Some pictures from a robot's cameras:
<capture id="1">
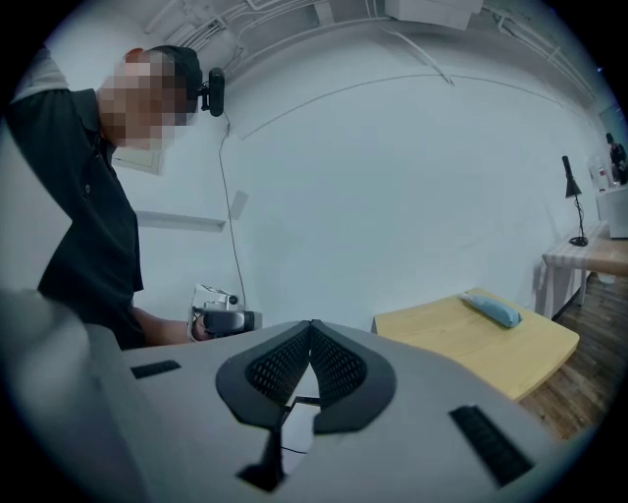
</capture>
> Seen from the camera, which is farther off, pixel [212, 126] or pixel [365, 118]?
pixel [212, 126]
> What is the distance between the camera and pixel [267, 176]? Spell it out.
eighty-eight centimetres
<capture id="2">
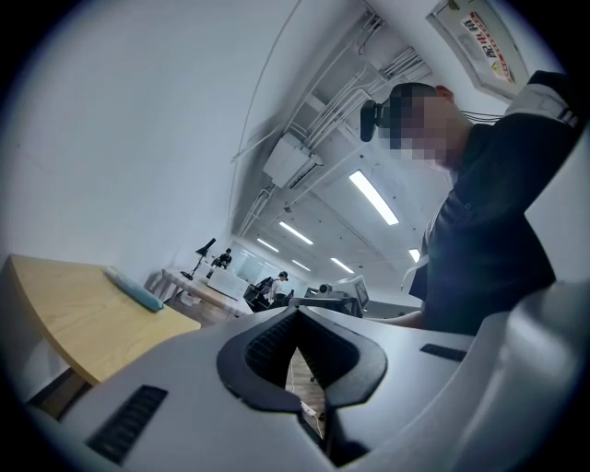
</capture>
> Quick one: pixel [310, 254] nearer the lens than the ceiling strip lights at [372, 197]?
no
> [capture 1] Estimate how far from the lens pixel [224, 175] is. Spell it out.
eighty-five centimetres
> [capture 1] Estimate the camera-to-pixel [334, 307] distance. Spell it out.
eighty centimetres
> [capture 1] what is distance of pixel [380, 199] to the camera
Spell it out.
seventy centimetres
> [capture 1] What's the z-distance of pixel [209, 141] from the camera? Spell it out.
seventy-eight centimetres
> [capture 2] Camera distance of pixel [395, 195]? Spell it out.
two hundred twenty-nine centimetres
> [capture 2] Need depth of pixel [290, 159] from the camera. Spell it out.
two hundred six centimetres
